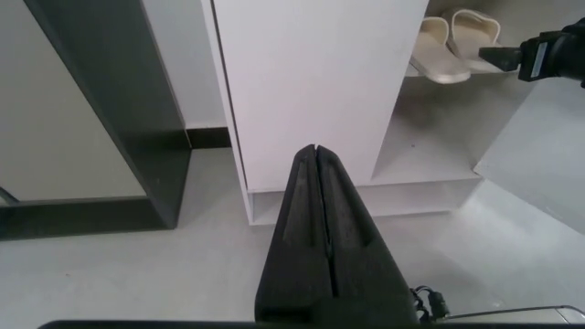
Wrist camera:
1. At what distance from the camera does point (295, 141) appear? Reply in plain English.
Somewhere near 45.4 centimeters.
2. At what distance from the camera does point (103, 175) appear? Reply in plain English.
Somewhere near 47.3 centimeters.
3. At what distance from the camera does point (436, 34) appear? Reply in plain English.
Somewhere near 47.6 centimeters.
